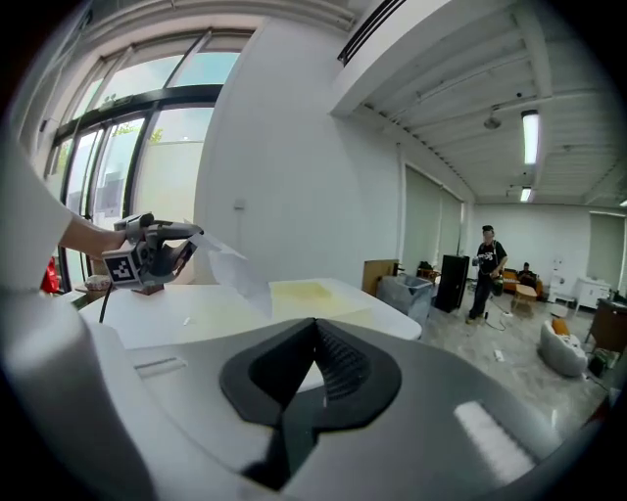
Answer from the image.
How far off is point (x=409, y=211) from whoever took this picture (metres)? 2.179 m
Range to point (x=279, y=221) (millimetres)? 1256 mm
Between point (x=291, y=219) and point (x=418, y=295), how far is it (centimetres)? 147.7 cm
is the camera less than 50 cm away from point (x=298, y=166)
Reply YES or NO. NO
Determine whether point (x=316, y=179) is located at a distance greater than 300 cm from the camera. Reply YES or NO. NO
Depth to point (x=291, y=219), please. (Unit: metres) 1.293 m
